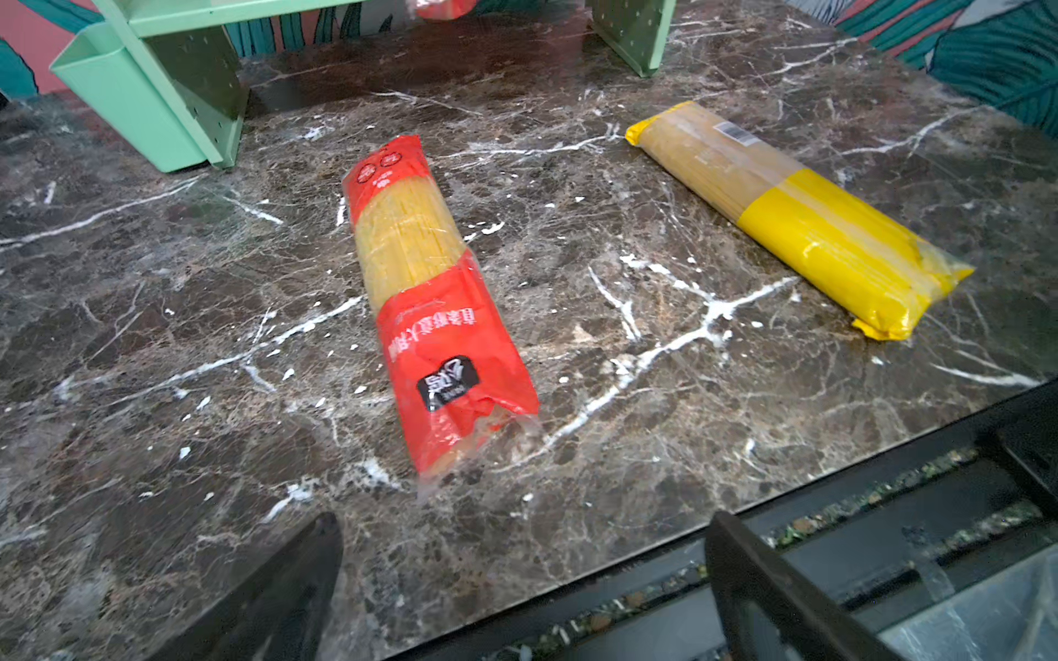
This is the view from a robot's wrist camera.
Which direction, right or left, is a sideways-moving arm going if it passes over the red-ended pack at (453, 361) before the yellow-ended pack at (879, 269)?
A. right B. left
Answer: A
Sweeping the red-ended pack at (453, 361) away from the yellow-ended pack at (879, 269) means moving it which way in the image, left or right?
A. right B. left
Answer: B
